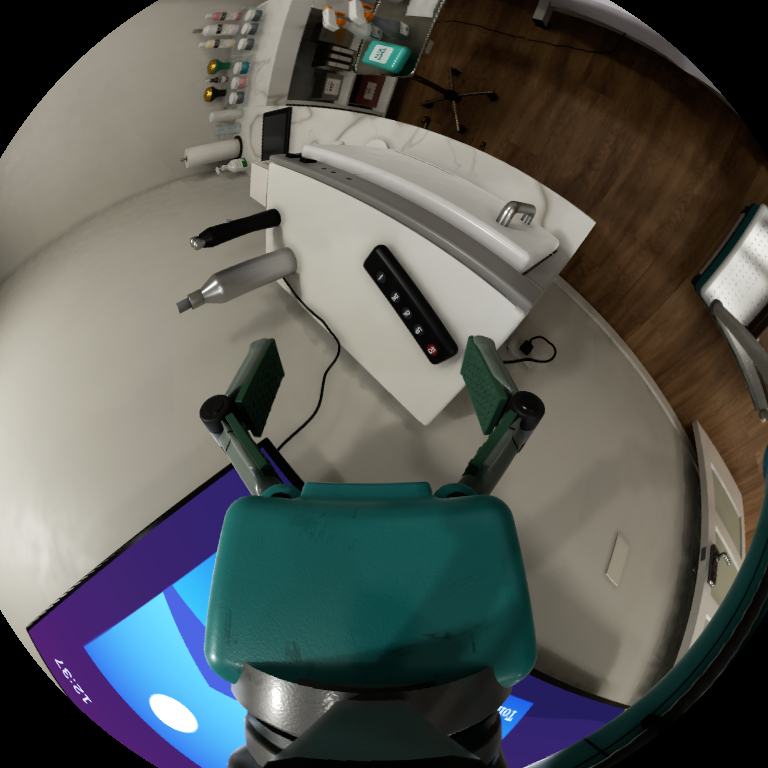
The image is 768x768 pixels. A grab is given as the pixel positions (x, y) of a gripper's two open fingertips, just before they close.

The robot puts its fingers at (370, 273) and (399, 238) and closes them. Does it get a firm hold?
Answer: No

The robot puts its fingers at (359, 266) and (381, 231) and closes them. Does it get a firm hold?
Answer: No

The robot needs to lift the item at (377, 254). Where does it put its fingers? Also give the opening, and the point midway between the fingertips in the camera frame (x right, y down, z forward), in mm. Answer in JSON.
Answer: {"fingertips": [[396, 320], [427, 272]], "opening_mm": 82, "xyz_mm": [30, -95, 288]}

